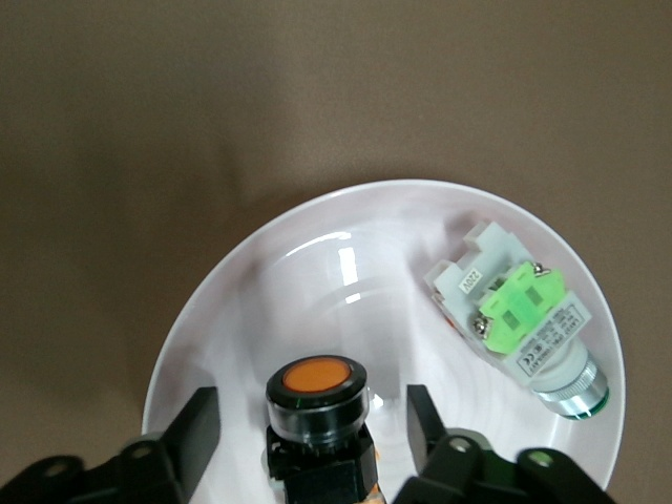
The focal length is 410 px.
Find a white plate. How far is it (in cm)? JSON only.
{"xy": [326, 280], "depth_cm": 15.2}
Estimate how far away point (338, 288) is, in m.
0.153
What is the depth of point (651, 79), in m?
0.172
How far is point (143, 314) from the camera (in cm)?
14.3
